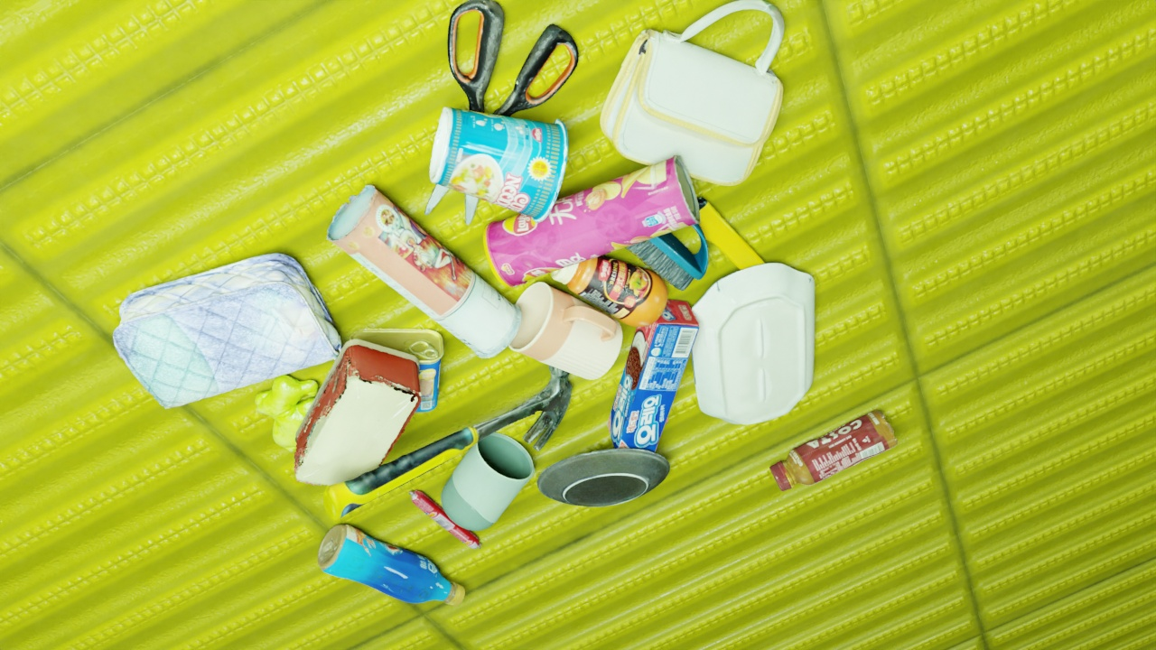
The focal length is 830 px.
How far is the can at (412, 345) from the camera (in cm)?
93.4
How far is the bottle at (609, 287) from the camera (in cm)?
91.8
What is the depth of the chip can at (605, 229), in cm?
82.7
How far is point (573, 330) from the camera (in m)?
0.882
